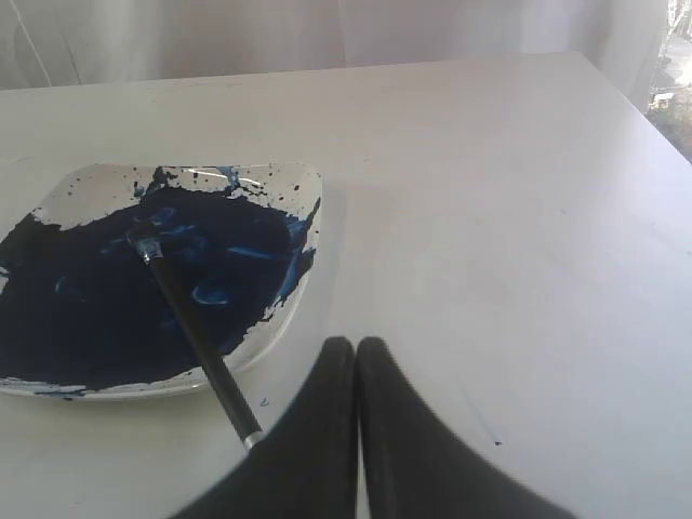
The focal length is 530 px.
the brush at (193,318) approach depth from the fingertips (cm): 20.5
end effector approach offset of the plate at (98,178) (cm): 36.3
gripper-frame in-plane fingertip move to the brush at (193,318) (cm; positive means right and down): -9.7, 9.6
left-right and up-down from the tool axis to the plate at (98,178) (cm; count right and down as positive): -21.4, 4.4
